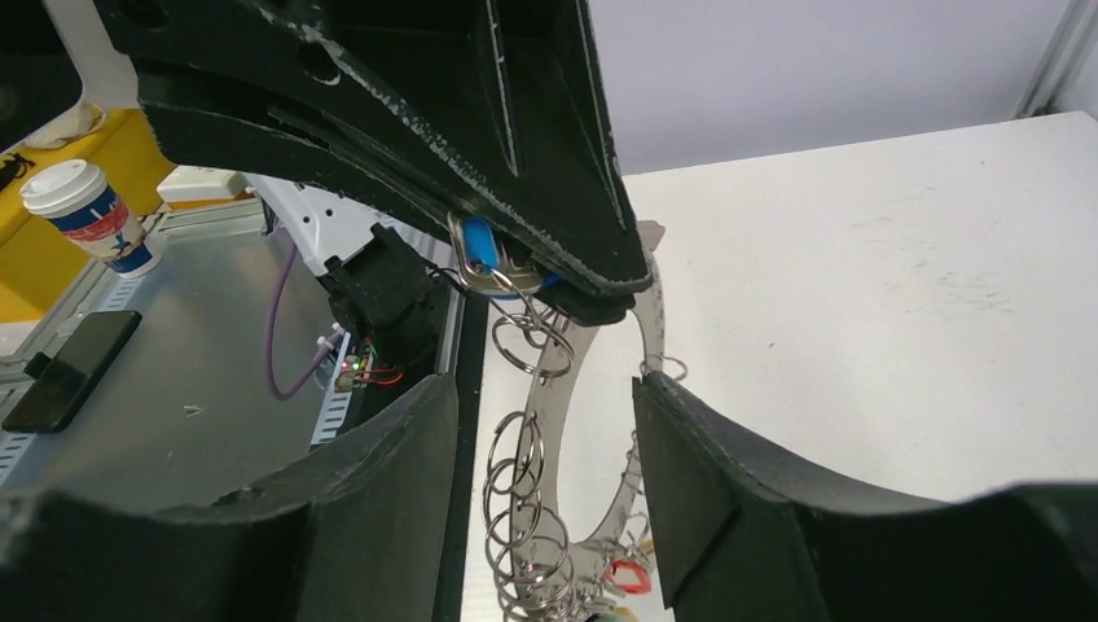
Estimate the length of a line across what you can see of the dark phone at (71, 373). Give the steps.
Actual span ≈ 16.5 cm
Opposite edges: (29, 432), (118, 311)
Span in the image = √((118 − 29)² + (432 − 311)²) = 150 px
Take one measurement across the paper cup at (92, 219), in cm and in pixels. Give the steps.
Actual span ≈ 8.5 cm
Opposite edges: (75, 244), (114, 191)
Span in the image = √((114 − 75)² + (244 − 191)²) = 66 px
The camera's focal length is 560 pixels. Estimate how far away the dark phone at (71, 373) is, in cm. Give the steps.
Distance from the camera = focal length × actual span ÷ span in the image = 560 × 16.5 ÷ 150 = 61.6 cm
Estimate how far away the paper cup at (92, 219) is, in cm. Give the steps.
Distance from the camera = focal length × actual span ÷ span in the image = 560 × 8.5 ÷ 66 = 72.1 cm
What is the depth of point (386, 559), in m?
0.085
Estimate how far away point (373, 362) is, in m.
0.570
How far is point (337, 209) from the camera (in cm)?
46.7
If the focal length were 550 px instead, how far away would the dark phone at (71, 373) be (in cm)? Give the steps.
Distance from the camera = focal length × actual span ÷ span in the image = 550 × 16.5 ÷ 150 = 60.5 cm
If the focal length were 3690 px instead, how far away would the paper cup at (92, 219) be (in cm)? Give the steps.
Distance from the camera = focal length × actual span ÷ span in the image = 3690 × 8.5 ÷ 66 = 475.2 cm
